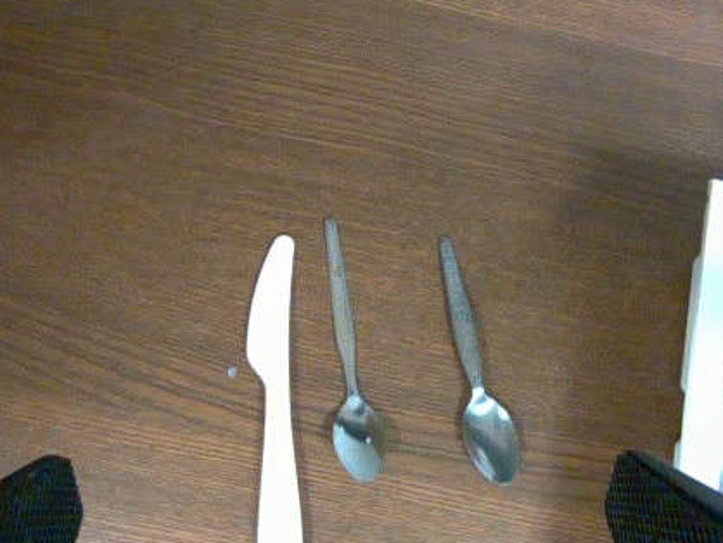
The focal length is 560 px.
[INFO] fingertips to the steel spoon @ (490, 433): 8.6 inches
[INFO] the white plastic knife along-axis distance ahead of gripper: 7.5 inches
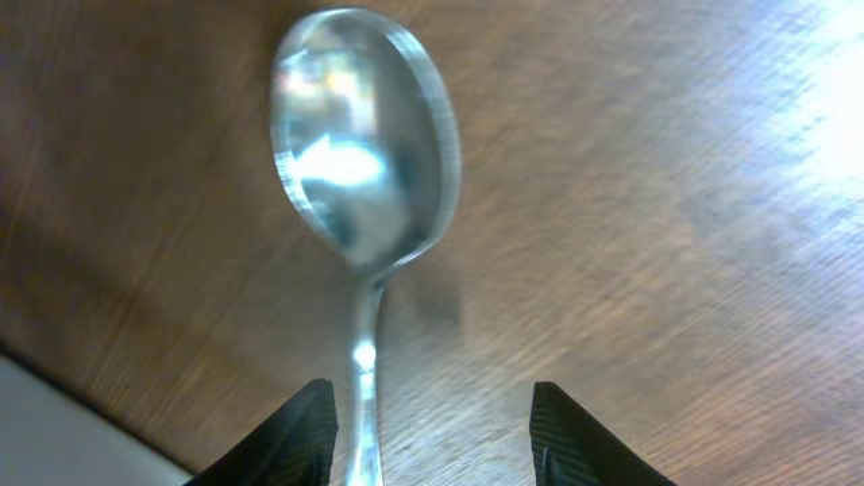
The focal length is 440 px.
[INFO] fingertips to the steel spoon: 2.5 inches
